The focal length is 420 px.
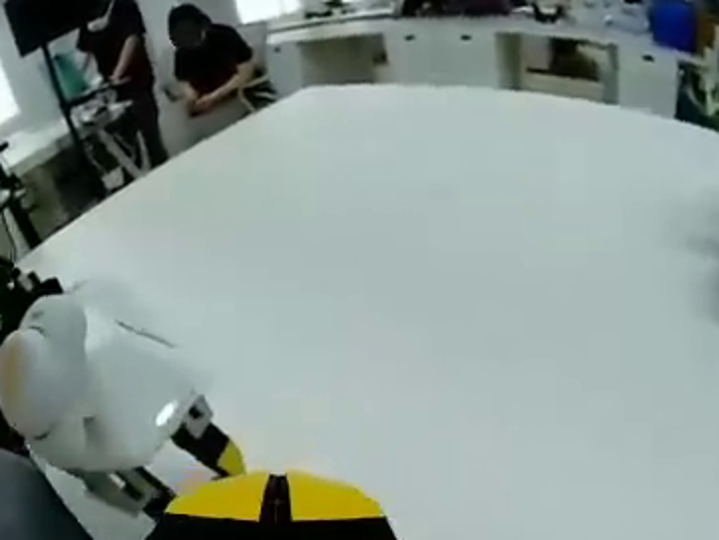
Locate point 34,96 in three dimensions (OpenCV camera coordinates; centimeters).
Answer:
(-269.4, -154.2, 257.9)

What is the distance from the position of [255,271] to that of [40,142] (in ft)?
6.958

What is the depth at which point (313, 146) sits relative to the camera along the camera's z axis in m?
0.807

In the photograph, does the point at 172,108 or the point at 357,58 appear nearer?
the point at 172,108

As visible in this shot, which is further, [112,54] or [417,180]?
[112,54]

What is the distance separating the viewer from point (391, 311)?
0.414 metres

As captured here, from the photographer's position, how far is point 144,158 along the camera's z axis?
2133 mm

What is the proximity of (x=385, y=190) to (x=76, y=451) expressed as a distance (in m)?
0.551

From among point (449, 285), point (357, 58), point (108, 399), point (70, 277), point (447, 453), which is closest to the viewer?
point (108, 399)

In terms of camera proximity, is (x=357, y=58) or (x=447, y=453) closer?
(x=447, y=453)

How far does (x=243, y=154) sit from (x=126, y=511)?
76.3 cm

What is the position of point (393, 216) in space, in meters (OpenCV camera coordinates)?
(0.046, -0.071, 0.556)

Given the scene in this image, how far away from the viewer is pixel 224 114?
6.586 feet

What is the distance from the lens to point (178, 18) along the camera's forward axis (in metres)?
1.608

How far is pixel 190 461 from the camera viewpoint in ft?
0.965

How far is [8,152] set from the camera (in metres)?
1.863

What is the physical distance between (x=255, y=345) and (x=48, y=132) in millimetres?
2442

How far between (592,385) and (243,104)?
2.146 m

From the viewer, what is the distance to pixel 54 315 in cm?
11.5

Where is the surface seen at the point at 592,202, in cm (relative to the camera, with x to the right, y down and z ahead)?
(33.6, -9.3, 52.8)

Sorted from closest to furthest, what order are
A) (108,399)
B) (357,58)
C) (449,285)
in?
(108,399)
(449,285)
(357,58)

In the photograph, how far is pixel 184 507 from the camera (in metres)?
0.077

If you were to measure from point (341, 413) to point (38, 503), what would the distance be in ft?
0.917
